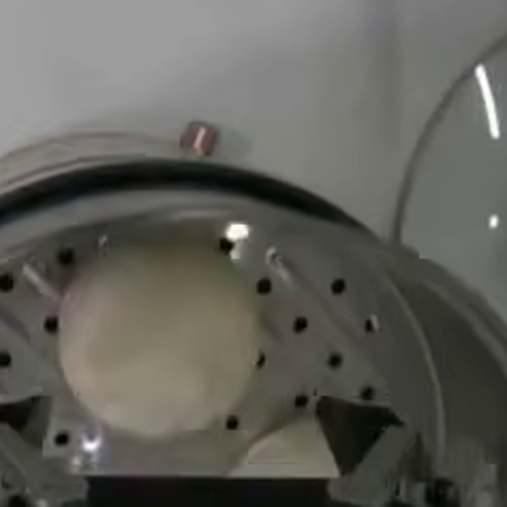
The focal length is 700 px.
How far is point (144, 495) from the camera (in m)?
0.160
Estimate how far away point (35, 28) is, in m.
0.377
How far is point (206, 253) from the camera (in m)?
0.258
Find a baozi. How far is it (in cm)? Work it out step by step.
Position in the image: (150, 360)
Opposite edges: (58, 340), (257, 340)
Span in the image = 257 - 58 = 199 px
Physical span: about 7.2 cm
Distance from the camera = focal length * physical span / span in the image = 700 * 7.2 / 199 = 25.3 cm
